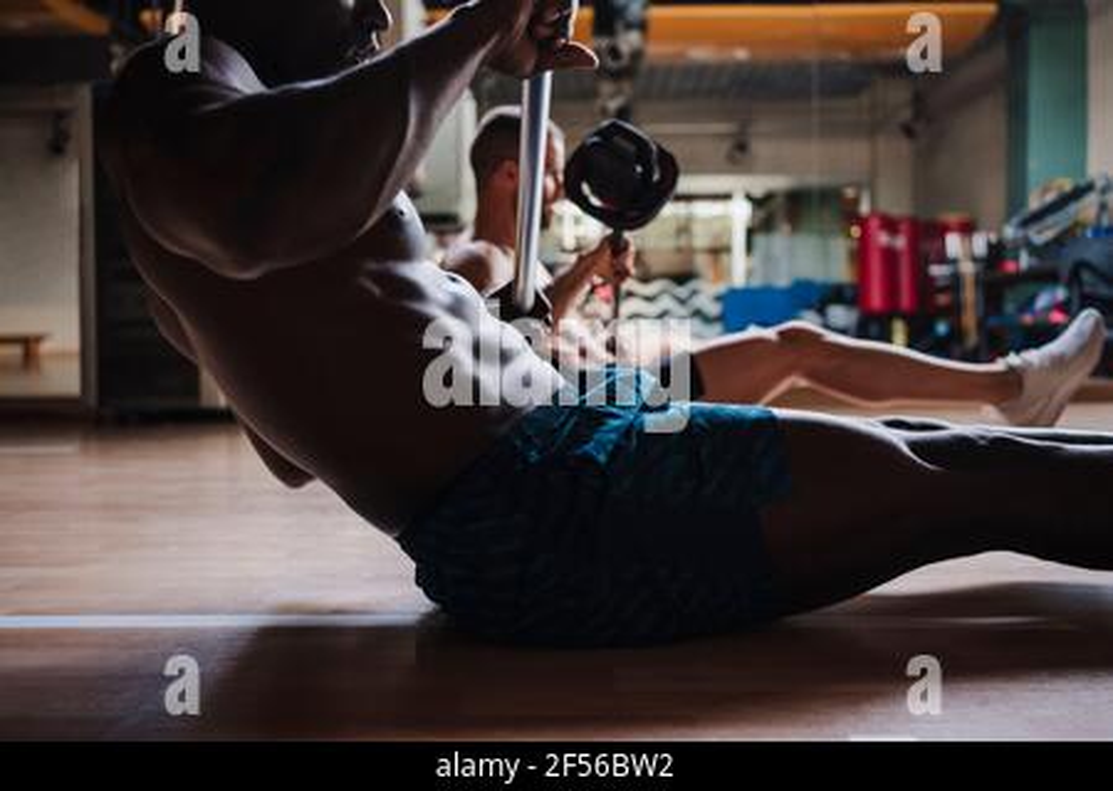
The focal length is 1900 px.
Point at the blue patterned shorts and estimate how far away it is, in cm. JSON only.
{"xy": [607, 522], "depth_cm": 222.8}
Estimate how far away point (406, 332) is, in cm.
219.8
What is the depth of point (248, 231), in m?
2.015
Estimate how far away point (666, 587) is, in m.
2.263
